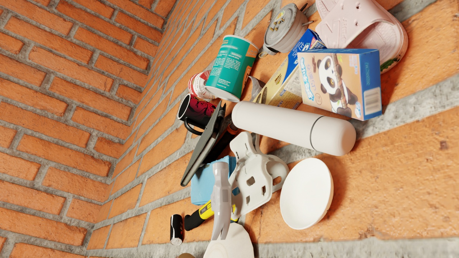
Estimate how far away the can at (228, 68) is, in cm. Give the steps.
Edge pixels: (243, 38), (220, 98)
Physical span parallel to the image plane ≈ 16.9 cm
Apparent span = √((243 − 220)² + (98 − 38)²) = 64 px
Focal length ≈ 330 px
Distance = focal length × physical span / apparent span = 330 × 16.9 / 64 = 87.1 cm
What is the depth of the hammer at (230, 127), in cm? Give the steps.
Edge pixels: (257, 78), (211, 161)
Physical span parallel to the image plane ≈ 23.4 cm
Apparent span = √((257 − 211)² + (161 − 78)²) = 95 px
Distance = focal length × physical span / apparent span = 330 × 23.4 / 95 = 81.3 cm
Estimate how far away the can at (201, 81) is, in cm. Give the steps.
Edge pixels: (205, 70), (212, 99)
Physical span parallel to the image plane ≈ 9.3 cm
Apparent span = √((212 − 205)² + (99 − 70)²) = 30 px
Distance = focal length × physical span / apparent span = 330 × 9.3 / 30 = 102.3 cm
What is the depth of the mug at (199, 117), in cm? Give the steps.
Edge pixels: (204, 100), (188, 130)
Physical span parallel to the image plane ≈ 9.9 cm
Apparent span = √((204 − 188)² + (130 − 100)²) = 34 px
Distance = focal length × physical span / apparent span = 330 × 9.9 / 34 = 96.1 cm
